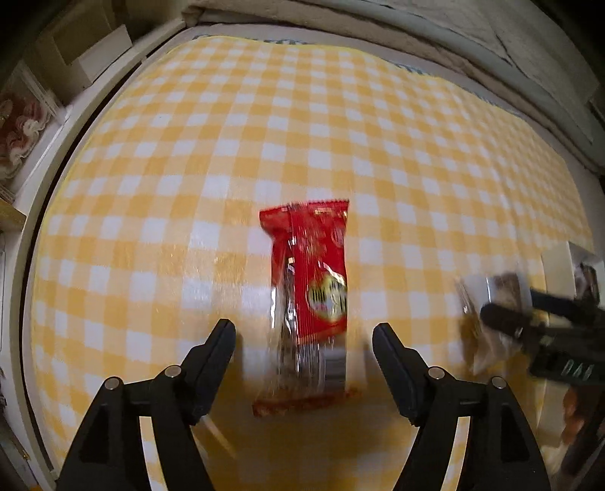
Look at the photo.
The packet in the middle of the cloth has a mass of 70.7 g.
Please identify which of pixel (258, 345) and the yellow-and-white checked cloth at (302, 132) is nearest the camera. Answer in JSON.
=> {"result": "pixel (258, 345)"}
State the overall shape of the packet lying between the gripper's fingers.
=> Long and narrow, roughly rectangular
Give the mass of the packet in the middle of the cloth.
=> The packet in the middle of the cloth has a mass of 70.7 g.
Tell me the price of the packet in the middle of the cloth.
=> Can't tell from the photo
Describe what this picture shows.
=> A black two-fingered gripper is positioned over a red and clear packet on a yellow-and-white checked cloth, while another black gripper at the right holds a small packet near a white box.
